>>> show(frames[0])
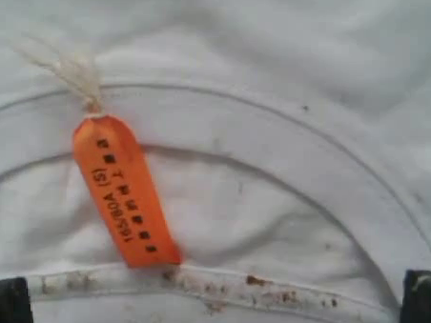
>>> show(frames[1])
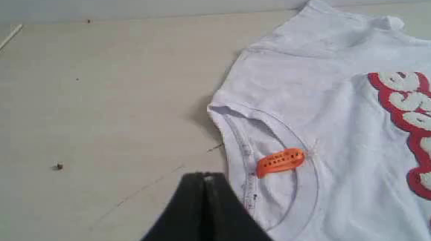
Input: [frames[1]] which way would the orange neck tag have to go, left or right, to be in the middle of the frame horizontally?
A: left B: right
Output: A
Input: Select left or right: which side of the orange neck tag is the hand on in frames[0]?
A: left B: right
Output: B
